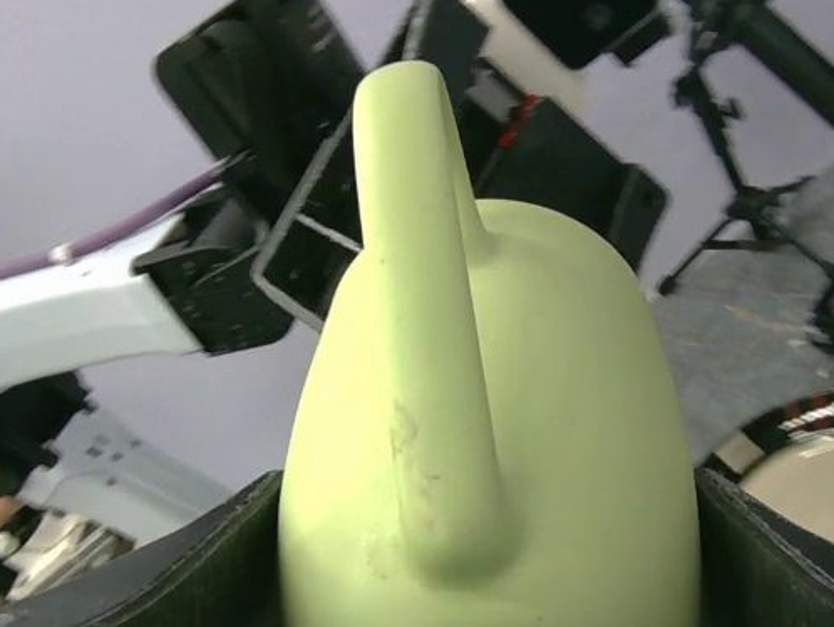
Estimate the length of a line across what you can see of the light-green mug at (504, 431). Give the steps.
Physical size: about 6.5 cm
Edge pixels: (293, 431), (684, 431)
Size in pixels = 684 - 293 = 391 px
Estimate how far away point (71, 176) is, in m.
0.678
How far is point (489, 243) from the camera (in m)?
0.124
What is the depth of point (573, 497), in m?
0.101
